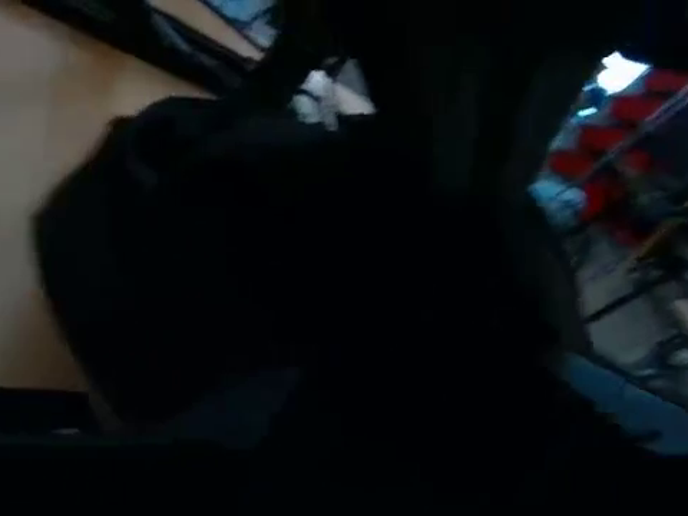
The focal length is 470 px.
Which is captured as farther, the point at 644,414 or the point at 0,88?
the point at 0,88

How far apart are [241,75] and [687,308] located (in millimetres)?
2285

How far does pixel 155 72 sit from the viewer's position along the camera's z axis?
1.515 ft

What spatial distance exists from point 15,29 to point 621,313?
112.56 inches

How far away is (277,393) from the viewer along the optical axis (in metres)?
0.070

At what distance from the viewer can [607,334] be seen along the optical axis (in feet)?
8.435

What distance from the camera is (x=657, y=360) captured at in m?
2.395

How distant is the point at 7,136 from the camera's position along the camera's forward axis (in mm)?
322

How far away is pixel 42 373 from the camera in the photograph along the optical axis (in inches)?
10.03

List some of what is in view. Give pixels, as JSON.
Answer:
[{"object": "backpack", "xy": [277, 258]}]

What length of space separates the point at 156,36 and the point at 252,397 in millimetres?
473

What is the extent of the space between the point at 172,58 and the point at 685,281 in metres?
2.531

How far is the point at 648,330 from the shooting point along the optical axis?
2418 mm

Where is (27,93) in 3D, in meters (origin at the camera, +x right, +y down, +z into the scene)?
(-0.233, -0.121, 0.353)

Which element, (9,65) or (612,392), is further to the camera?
(9,65)

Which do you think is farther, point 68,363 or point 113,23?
point 113,23

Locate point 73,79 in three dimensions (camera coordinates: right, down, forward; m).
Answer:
(-0.221, -0.146, 0.390)

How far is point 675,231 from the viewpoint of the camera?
1.981m
